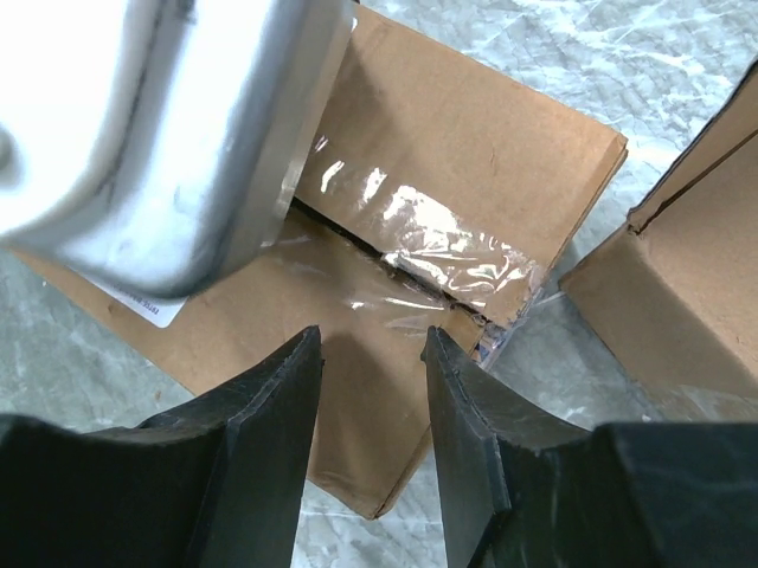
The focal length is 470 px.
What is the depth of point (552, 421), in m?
0.08
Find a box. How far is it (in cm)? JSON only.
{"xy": [451, 180], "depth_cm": 15.0}
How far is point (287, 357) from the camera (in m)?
0.12
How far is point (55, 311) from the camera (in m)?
0.27
